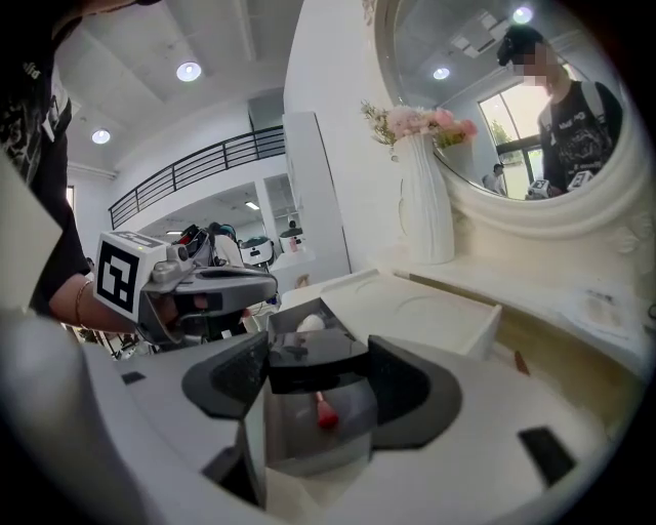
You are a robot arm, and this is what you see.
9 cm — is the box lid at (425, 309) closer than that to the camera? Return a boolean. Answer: false
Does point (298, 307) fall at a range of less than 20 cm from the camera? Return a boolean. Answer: false
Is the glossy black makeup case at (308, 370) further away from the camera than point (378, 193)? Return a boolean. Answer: false
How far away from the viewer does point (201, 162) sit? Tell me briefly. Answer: Around 277.1 cm.
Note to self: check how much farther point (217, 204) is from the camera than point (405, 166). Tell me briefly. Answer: Depth difference is 319.5 cm.
